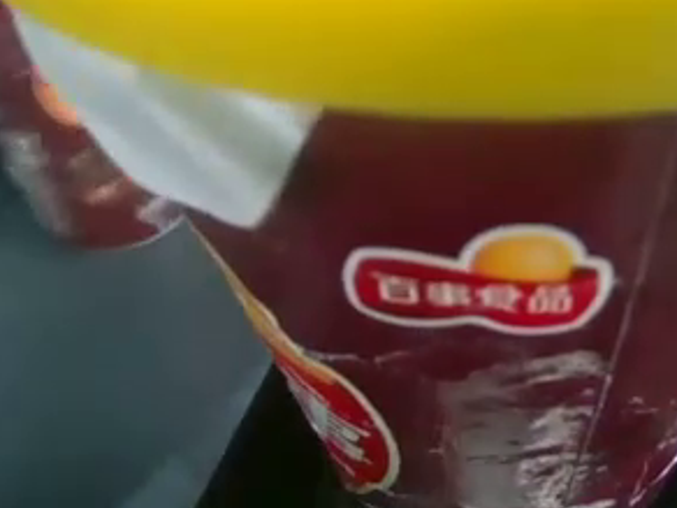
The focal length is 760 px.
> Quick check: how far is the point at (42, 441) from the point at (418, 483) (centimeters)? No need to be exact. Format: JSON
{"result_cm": 23}
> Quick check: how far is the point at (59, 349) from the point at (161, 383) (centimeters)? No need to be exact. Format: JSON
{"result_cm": 4}
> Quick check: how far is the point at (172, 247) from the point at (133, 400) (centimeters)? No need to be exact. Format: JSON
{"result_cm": 7}
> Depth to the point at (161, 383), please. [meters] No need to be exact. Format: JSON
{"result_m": 0.29}
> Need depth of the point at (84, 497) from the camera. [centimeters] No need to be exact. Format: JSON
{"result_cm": 26}
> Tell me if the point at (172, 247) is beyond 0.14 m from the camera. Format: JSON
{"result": true}
